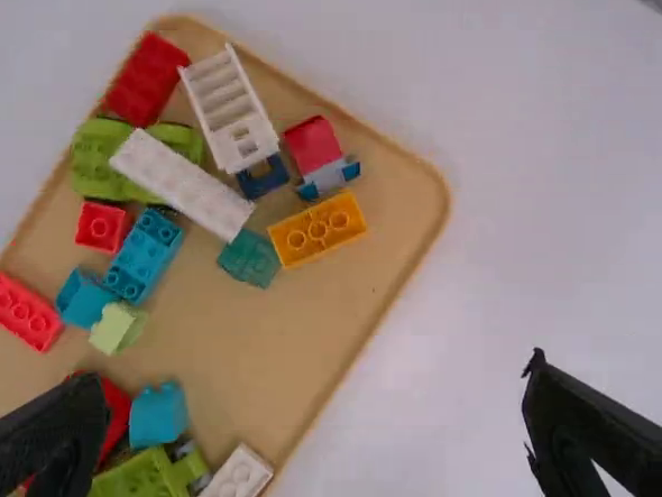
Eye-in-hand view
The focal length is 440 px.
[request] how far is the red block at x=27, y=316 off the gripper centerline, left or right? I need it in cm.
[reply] 21.4 centimetres left.
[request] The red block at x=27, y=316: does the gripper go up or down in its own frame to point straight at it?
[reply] Down.
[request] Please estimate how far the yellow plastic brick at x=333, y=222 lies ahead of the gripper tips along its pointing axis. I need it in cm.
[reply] Approximately 20.5 centimetres.
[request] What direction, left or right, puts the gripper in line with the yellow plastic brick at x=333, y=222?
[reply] Right.
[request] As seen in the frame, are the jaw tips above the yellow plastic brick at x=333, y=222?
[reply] No.
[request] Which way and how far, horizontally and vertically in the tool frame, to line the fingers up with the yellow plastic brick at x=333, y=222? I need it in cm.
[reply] 1.4 centimetres right / 5.5 centimetres down.
